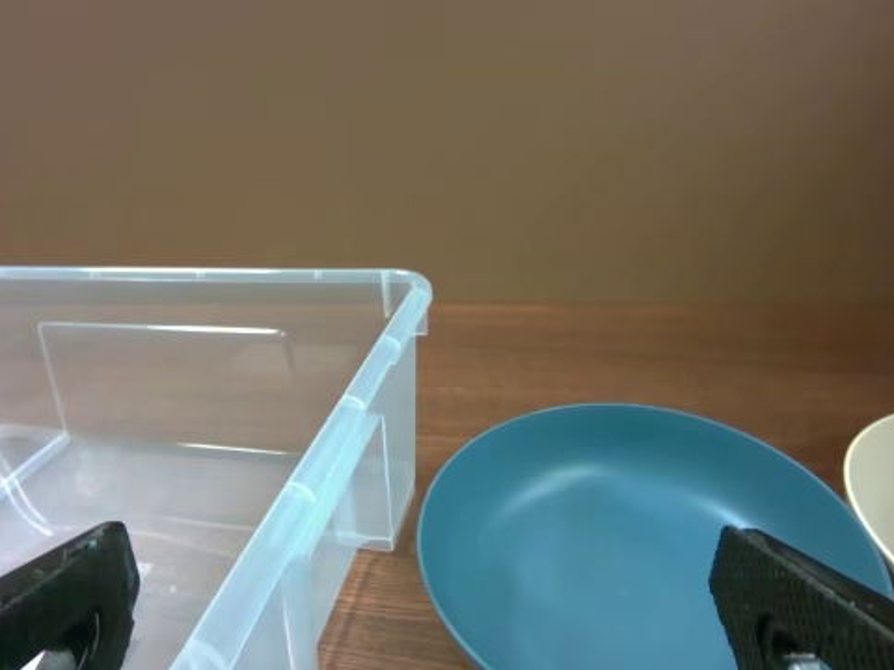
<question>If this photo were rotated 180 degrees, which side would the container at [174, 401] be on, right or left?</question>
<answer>Right</answer>
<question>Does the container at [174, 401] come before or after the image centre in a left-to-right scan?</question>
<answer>Before</answer>
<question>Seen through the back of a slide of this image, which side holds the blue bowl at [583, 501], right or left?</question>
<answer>Left</answer>
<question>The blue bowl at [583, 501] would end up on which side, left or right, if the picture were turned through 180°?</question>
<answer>Left</answer>
